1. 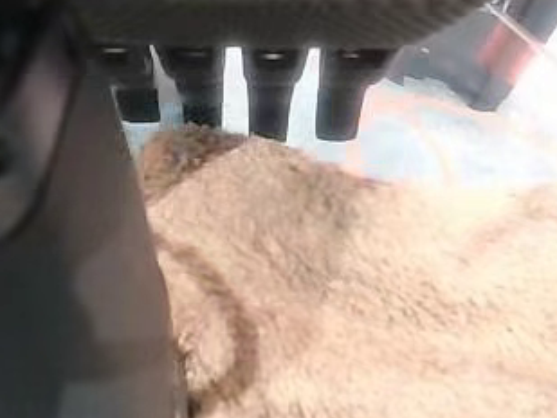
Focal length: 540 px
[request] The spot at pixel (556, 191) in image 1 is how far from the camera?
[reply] 7.8 inches
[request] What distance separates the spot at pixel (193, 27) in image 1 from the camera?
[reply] 2.7 inches
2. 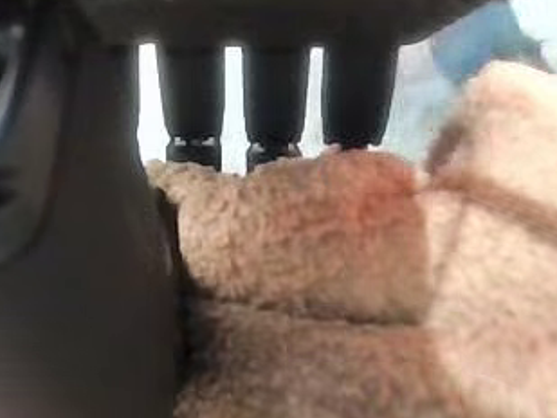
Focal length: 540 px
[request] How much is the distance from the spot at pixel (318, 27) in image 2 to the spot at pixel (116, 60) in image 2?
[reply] 1.0 inches
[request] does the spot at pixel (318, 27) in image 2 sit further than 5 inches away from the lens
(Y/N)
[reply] N
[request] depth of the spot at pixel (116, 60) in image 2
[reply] 2.3 inches
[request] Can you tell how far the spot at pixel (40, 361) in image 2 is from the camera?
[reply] 2.4 inches
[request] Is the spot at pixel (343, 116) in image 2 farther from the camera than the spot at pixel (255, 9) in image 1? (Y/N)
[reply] Y
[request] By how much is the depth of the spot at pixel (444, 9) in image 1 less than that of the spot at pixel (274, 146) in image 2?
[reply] 2.7 inches
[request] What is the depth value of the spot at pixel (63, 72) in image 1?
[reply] 2.1 inches
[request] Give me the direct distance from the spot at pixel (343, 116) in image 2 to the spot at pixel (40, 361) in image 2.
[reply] 3.3 inches
